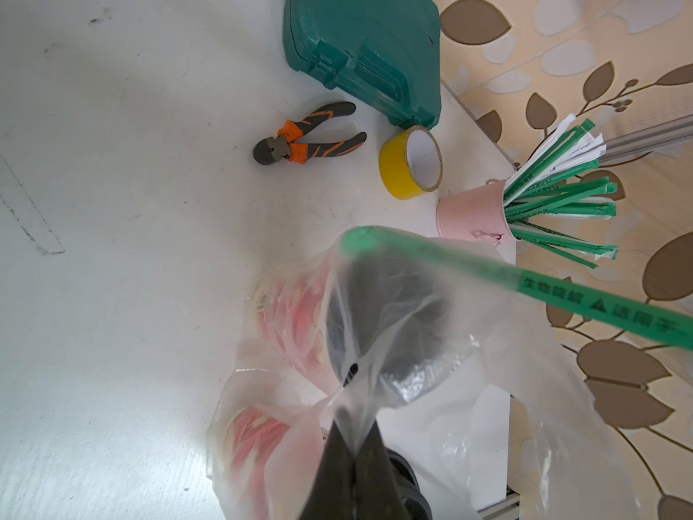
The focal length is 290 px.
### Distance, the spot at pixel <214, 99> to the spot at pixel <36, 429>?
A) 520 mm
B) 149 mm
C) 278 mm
C) 278 mm

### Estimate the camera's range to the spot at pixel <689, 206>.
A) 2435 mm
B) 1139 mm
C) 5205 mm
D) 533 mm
D) 533 mm

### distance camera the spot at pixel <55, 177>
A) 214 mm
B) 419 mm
A) 214 mm

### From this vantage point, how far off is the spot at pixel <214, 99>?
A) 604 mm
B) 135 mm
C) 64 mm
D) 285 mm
D) 285 mm

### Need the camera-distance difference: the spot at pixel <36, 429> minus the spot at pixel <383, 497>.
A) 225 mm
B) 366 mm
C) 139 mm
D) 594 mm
C) 139 mm

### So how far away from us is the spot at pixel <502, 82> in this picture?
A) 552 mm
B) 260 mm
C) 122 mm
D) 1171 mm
A) 552 mm

